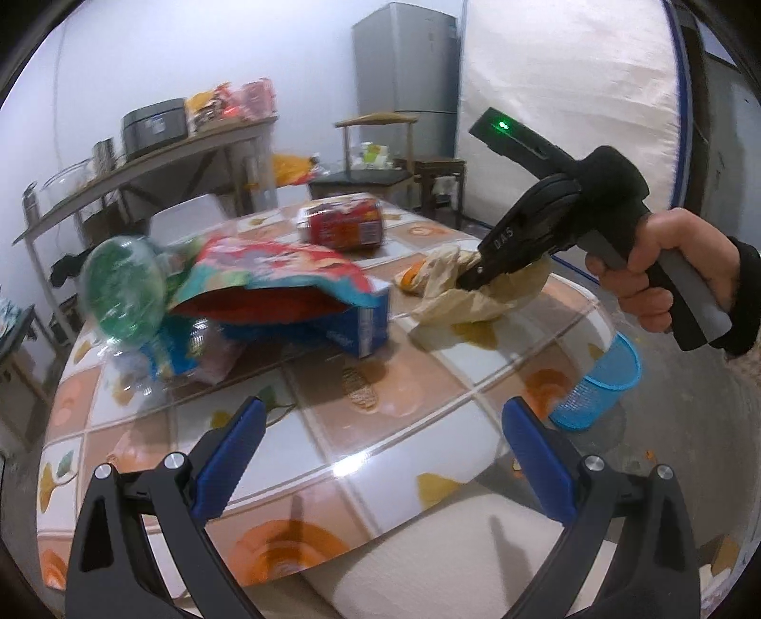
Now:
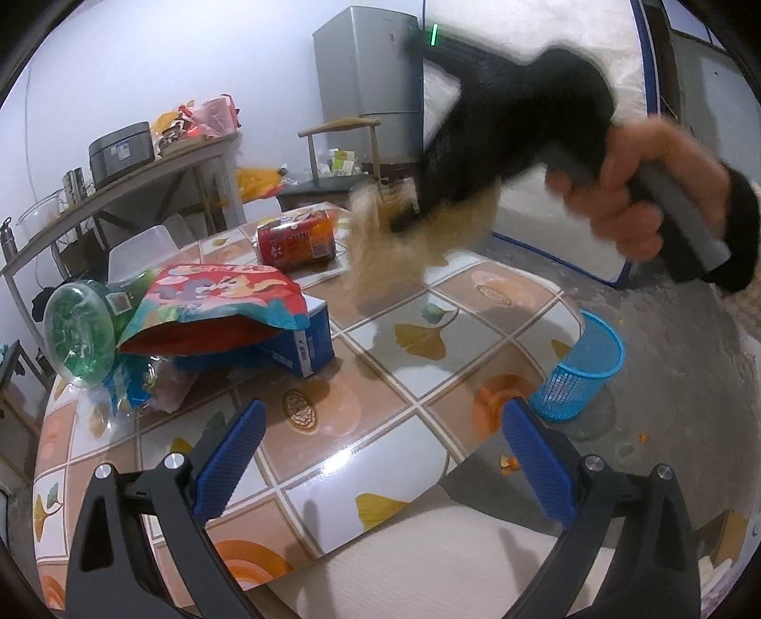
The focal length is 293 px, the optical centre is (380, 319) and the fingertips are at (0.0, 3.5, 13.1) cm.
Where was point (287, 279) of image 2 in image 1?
[347, 260]
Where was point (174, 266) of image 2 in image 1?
[221, 237]
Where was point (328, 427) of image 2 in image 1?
[389, 407]
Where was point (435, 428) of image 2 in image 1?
[490, 414]
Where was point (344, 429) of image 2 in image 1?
[403, 410]
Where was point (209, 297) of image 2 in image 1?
[274, 267]
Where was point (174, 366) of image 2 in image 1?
[224, 335]
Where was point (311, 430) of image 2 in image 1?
[370, 409]
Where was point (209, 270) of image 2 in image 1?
[262, 243]
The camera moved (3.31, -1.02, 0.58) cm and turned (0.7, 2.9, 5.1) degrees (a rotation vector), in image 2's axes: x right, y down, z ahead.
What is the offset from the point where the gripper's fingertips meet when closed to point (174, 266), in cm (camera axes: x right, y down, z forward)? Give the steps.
Same point in image 1: (221, 237)
Lens distortion: too large to triangulate
Depth: about 23.8 cm
Right of the camera: about -20.7 cm
Down from the camera: about -5.4 cm
Offset = (right, down, depth) - fingertips = (-20.7, -5.4, 23.8) - (0.0, 3.5, 13.1) = (-20.7, -8.9, 10.7) cm
Would closing now pinch that exact spot? no
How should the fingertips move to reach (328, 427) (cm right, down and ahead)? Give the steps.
Same point in image 1: (389, 407)
Lens distortion: small
Without the rotation = (389, 407) rotated by (-0.7, -2.9, -5.1) degrees = (382, 410)
Disparity in x = 382 - 328 = 54 px
Pixels from centre = 382 - 380 = 2 px
Depth = (focal length * move right - pixels from centre * move ahead) / disparity = (293 * 3.31 - 2 * 0.58) / 54 = (969.83 - 1.16) / 54 = 968.67 / 54 = 17.9 cm
Right of the camera: about -3.4 cm
Down from the camera: about 7.0 cm
Offset = (right, down, depth) - fingertips = (-3.4, 7.0, 17.9) - (0.0, 3.5, 13.1) = (-3.4, 3.5, 4.8) cm
Would closing now pinch that exact spot? no
